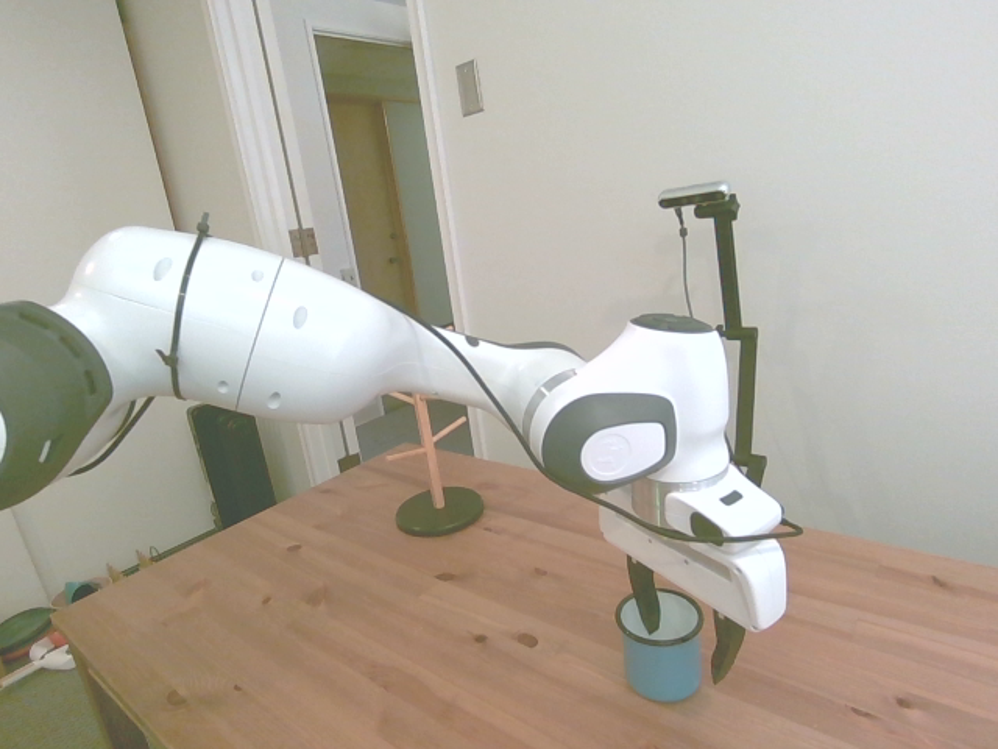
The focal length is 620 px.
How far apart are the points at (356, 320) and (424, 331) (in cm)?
12.2
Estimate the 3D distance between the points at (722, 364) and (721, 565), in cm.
17.1
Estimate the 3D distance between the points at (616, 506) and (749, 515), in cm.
15.5
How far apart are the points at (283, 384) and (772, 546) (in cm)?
39.5
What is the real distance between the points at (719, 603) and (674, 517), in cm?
8.9
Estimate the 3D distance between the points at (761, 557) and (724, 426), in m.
0.11
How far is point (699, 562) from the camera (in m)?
0.54
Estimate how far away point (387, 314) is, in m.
0.43
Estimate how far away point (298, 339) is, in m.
0.38
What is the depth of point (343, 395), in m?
0.40
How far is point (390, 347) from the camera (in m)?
0.43
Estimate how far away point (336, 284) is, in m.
0.40
